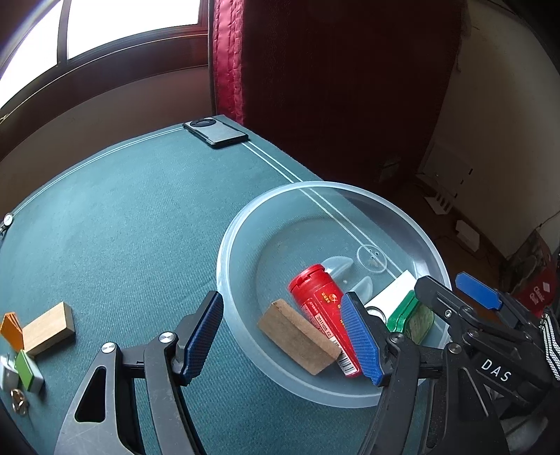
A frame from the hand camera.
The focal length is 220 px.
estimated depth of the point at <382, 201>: 23.9 centimeters
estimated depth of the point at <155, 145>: 33.7 centimeters
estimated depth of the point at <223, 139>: 34.6 centimeters
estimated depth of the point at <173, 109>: 48.8 centimeters
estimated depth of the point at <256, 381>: 13.2 centimeters
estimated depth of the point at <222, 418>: 10.9 centimeters
